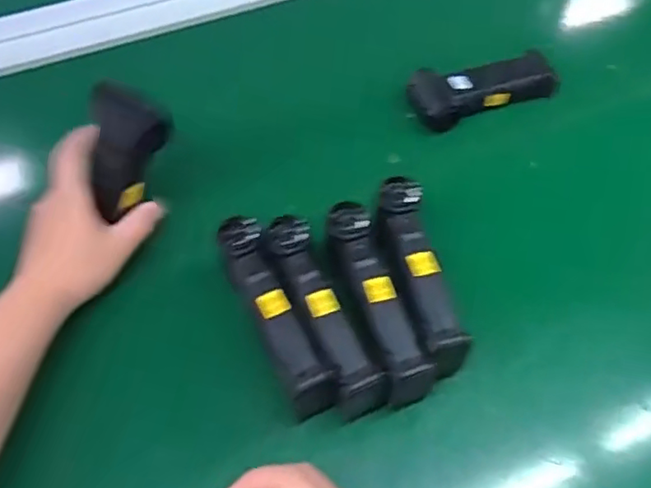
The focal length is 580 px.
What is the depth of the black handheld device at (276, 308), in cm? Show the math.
Edge pixels: (228, 218), (320, 412)
Physical size ≈ 16.5 cm
Size in the image = sqrt((320 - 228)^2 + (412 - 218)^2) = 215 px
Depth = focal length * physical size / size in the image = 580 * 16.5 / 215 = 44.5 cm
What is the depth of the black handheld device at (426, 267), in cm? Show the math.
Edge pixels: (388, 177), (453, 375)
Physical size ≈ 16.3 cm
Size in the image = sqrt((453 - 388)^2 + (375 - 177)^2) = 208 px
Depth = focal length * physical size / size in the image = 580 * 16.3 / 208 = 45.5 cm
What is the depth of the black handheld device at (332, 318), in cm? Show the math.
Edge pixels: (282, 216), (368, 412)
Physical size ≈ 16.4 cm
Size in the image = sqrt((368 - 282)^2 + (412 - 216)^2) = 214 px
Depth = focal length * physical size / size in the image = 580 * 16.4 / 214 = 44.4 cm
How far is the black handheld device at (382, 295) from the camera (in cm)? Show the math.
Edge pixels: (338, 203), (416, 402)
Physical size ≈ 16.8 cm
Size in the image = sqrt((416 - 338)^2 + (402 - 203)^2) = 214 px
Depth = focal length * physical size / size in the image = 580 * 16.8 / 214 = 45.5 cm
